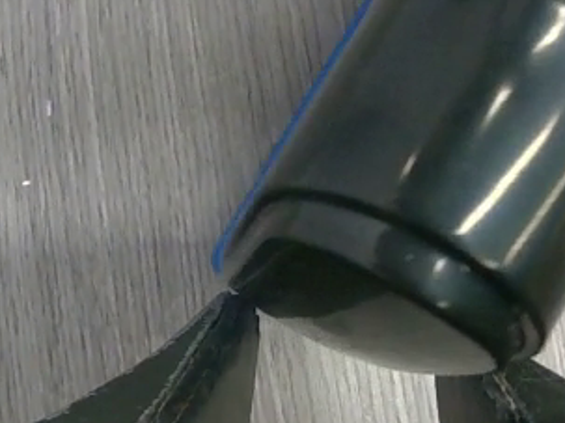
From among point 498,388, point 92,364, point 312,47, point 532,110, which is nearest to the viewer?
point 532,110

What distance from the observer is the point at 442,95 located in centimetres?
6.8

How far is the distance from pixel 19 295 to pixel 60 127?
0.047 metres

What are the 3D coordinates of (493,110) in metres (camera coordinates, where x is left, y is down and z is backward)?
(-0.020, -0.009, -0.066)

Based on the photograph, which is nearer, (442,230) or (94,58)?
(442,230)

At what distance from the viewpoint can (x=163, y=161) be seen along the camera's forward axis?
0.212 meters

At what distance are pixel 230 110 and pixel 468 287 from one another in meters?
0.157

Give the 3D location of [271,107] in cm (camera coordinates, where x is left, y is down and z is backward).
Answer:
(0.3, -3.1, -21.9)

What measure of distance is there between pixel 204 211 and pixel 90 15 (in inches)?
2.54

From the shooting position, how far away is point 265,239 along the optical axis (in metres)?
0.079

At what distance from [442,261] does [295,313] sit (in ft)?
0.090

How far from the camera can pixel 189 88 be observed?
0.216 m

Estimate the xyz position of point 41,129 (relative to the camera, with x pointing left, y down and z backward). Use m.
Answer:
(0.066, -0.022, -0.209)

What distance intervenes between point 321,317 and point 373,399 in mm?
134

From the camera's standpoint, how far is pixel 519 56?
2.58 inches

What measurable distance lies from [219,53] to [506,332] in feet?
0.540

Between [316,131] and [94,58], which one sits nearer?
[316,131]

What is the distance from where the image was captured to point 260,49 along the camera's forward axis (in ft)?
0.726

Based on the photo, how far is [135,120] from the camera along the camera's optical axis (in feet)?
0.699

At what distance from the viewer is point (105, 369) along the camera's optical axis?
7.96 inches

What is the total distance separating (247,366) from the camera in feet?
0.443

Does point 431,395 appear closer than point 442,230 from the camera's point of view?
No

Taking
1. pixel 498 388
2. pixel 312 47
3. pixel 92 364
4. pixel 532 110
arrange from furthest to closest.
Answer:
1. pixel 312 47
2. pixel 92 364
3. pixel 498 388
4. pixel 532 110
